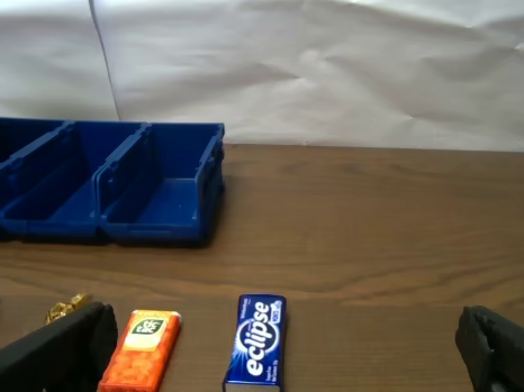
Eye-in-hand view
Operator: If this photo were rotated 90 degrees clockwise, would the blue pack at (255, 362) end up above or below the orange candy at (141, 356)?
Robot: Below
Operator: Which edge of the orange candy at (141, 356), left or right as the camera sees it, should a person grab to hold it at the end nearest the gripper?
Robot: Right
